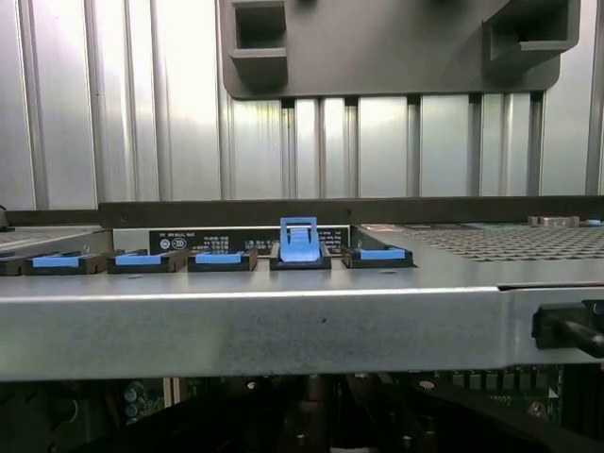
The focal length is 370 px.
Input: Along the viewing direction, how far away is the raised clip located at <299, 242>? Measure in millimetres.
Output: About 105 mm.
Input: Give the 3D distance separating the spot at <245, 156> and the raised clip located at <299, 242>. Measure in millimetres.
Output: About 144 mm.
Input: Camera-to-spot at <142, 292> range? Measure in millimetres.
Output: About 74 mm.
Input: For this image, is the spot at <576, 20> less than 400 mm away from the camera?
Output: Yes.
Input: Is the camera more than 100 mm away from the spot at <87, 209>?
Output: Yes.
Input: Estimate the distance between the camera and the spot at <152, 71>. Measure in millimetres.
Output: About 230 mm.
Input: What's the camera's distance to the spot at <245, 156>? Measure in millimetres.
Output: About 235 mm.
